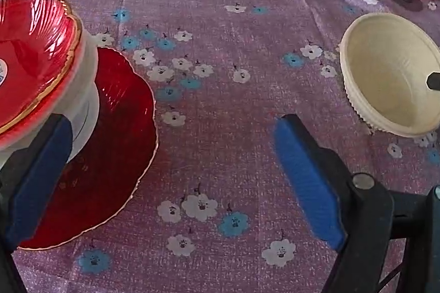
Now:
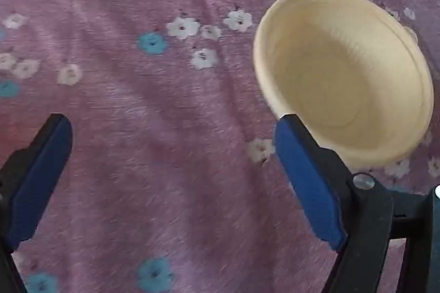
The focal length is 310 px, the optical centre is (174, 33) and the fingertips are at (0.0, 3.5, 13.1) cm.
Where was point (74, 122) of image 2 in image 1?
[250, 107]
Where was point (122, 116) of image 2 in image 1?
[283, 104]
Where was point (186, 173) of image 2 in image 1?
[328, 139]
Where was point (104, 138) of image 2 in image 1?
[273, 118]
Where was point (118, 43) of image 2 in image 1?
[270, 58]
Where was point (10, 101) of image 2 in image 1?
[197, 92]
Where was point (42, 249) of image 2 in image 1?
[235, 194]
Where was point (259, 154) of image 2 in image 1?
[369, 130]
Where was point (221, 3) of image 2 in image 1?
[332, 37]
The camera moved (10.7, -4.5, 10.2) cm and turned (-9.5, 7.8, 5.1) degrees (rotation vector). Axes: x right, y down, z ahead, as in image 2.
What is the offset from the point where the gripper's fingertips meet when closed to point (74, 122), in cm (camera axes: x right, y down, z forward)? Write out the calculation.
Match in image 1: (250, 107)
Lens distortion: too large to triangulate
Depth by eye ≈ 20.3 cm
Right of the camera ≈ -7.0 cm
Down from the camera ≈ 6.2 cm
Offset = (right, down, depth) − fingertips = (-7.0, 6.2, 20.3) − (0.0, 3.5, 13.1) = (-7.0, 2.7, 7.2) cm
Would the fingertips close on that exact spot? no
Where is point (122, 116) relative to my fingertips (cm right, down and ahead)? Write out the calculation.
Match in image 1: (283, 104)
Lens distortion: too large to triangulate
Depth by eye ≈ 20.7 cm
Right of the camera ≈ -3.6 cm
Down from the camera ≈ 5.8 cm
Offset = (right, down, depth) − fingertips = (-3.6, 5.8, 20.7) − (0.0, 3.5, 13.1) = (-3.6, 2.3, 7.6) cm
Would the fingertips close on that exact spot? no
